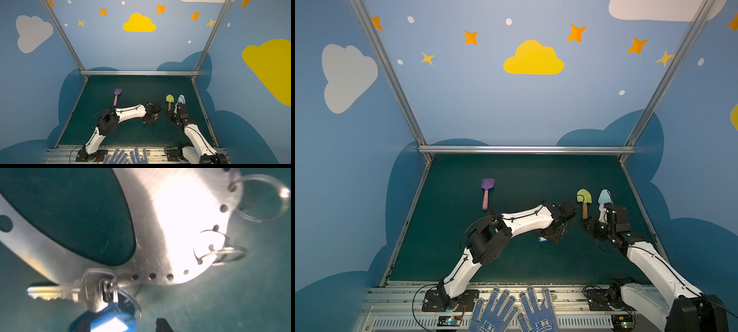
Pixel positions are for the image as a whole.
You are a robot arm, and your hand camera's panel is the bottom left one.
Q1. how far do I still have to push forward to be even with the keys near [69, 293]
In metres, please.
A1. Something like 0.017 m.

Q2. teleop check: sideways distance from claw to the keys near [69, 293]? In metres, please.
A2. Maybe 0.030 m to the left.

